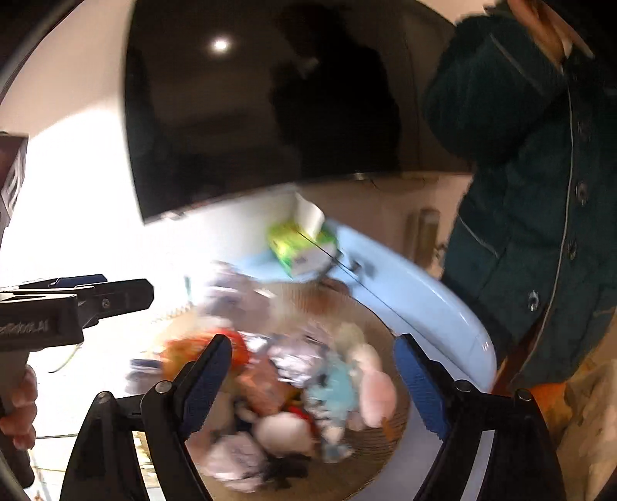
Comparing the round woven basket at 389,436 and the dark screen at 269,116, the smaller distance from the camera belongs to the round woven basket.
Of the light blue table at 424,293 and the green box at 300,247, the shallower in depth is the light blue table.
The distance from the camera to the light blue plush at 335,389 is 17.6cm.
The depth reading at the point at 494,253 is 28.9cm.
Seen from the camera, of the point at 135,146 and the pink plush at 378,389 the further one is the point at 135,146.
